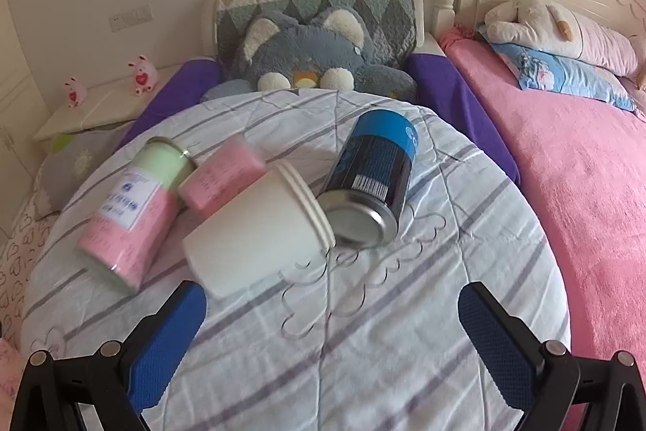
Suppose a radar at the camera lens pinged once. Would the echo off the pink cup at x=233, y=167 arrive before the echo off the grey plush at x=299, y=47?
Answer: Yes
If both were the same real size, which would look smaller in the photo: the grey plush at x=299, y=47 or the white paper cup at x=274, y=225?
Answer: The grey plush
